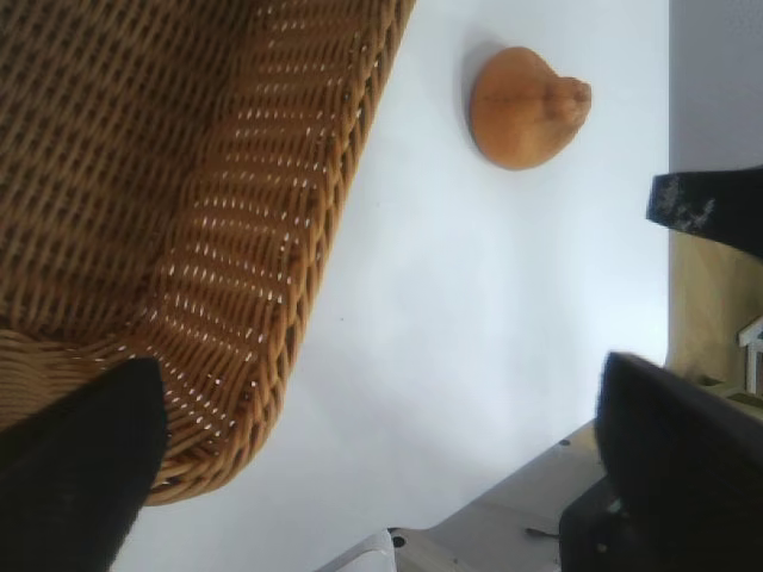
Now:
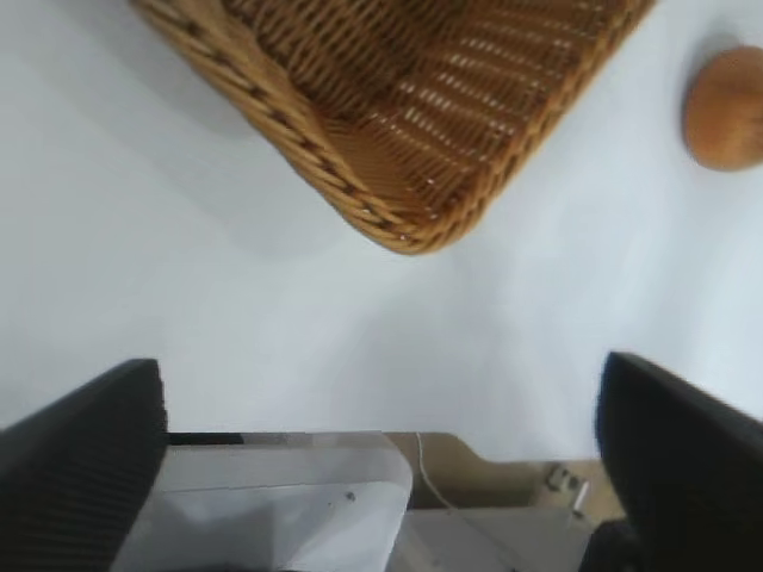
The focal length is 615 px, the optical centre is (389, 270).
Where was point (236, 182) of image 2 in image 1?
hidden
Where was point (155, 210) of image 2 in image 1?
out of view
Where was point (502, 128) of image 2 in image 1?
[270, 296]
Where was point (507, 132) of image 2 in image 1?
[276, 301]
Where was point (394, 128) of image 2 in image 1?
[167, 320]
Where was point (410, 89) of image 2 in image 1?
[171, 270]
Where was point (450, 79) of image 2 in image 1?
[205, 248]
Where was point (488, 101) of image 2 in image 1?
[249, 267]
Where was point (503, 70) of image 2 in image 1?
[252, 227]
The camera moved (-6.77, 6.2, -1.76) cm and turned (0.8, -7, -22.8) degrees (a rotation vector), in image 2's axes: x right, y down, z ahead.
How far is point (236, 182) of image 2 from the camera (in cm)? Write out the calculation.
Match in image 1: hidden, so can't triangulate
Depth ≈ 28.6 cm
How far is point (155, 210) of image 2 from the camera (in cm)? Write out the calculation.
Match in image 1: out of view, so can't triangulate
Depth ≈ 27.3 cm
